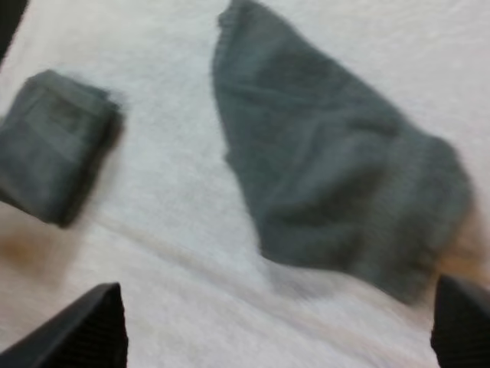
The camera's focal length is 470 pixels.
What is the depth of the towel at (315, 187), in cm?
41.3
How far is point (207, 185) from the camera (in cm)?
46.9
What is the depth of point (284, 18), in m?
0.477
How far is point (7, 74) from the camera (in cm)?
60.8
